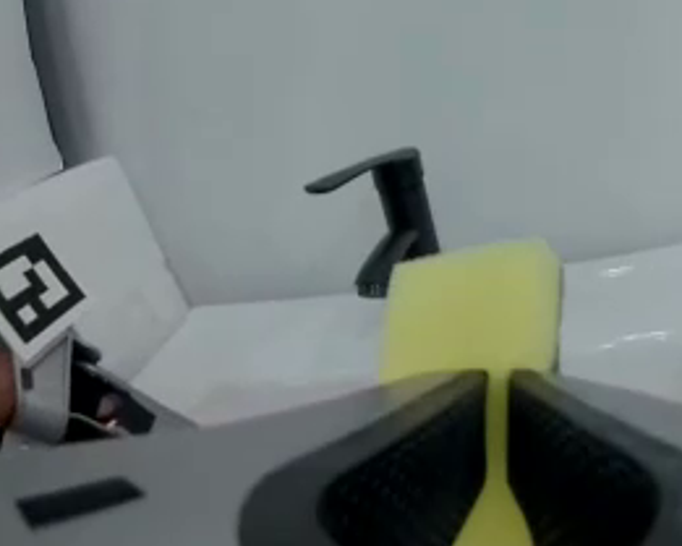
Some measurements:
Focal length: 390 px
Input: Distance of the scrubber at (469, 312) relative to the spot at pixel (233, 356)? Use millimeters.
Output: 399 mm.
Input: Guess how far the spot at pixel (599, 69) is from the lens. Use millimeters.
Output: 282 mm.
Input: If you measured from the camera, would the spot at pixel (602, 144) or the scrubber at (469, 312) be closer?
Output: The scrubber at (469, 312).
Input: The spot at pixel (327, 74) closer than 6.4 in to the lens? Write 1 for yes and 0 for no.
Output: 0
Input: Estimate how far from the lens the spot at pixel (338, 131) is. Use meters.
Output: 0.419 m.
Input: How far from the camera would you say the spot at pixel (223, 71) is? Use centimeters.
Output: 43.8 cm.
